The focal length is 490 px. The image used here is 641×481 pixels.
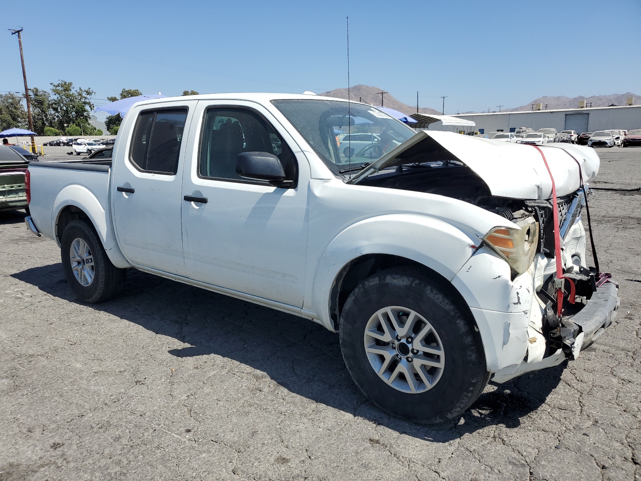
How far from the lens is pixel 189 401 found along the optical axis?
3.13m

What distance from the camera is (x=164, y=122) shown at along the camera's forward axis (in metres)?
4.18

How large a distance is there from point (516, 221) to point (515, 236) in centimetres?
25

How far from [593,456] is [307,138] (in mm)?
2496

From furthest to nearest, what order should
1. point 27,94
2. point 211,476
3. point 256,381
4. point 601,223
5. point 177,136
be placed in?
point 27,94, point 601,223, point 177,136, point 256,381, point 211,476

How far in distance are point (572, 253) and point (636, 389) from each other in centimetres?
102

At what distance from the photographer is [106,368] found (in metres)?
3.62

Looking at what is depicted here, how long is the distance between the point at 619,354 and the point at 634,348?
178mm

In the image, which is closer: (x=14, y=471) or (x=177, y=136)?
(x=14, y=471)

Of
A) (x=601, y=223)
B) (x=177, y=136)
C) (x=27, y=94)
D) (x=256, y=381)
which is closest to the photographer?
(x=256, y=381)

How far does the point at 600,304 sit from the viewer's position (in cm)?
305

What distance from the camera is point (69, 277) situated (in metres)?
5.05

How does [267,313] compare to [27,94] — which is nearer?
[267,313]

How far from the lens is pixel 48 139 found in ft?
222

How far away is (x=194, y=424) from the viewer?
2.89 meters

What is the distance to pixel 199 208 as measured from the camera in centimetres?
371

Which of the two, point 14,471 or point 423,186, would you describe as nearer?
point 14,471

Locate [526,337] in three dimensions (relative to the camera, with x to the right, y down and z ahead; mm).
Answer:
(1052, 495, 2494)

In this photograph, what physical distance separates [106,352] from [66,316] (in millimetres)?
1122

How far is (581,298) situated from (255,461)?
8.14ft

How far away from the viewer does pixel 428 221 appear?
2656 mm

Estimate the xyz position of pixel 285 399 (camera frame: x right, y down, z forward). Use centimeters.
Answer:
(-22, 103, 315)

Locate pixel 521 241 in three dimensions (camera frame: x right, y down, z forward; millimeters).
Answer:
(1031, 3, 2504)
